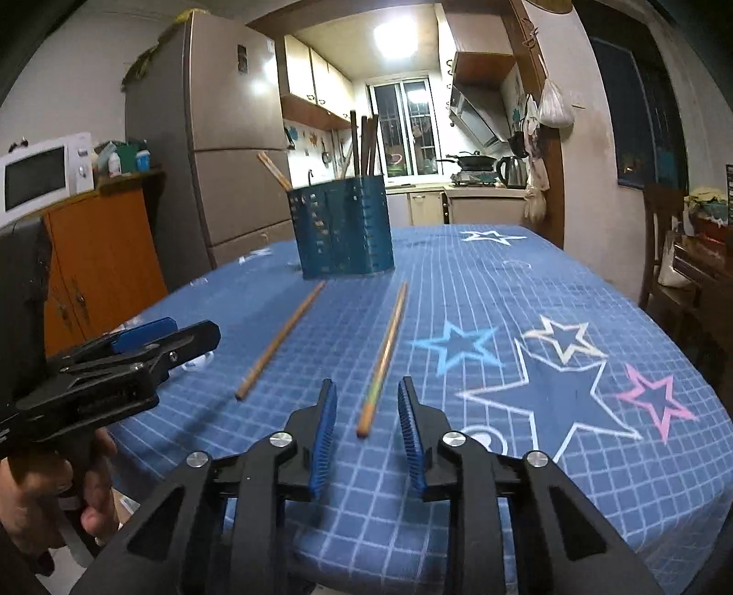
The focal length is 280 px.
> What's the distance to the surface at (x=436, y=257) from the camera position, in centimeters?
43.8 cm.
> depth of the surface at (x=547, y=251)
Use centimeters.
41.4 cm.
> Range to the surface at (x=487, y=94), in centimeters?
152.1 cm.
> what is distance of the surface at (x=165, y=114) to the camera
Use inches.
26.5 in.
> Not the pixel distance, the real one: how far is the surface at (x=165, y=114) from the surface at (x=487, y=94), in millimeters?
2098 mm.
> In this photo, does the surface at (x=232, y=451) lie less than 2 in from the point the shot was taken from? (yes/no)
No.
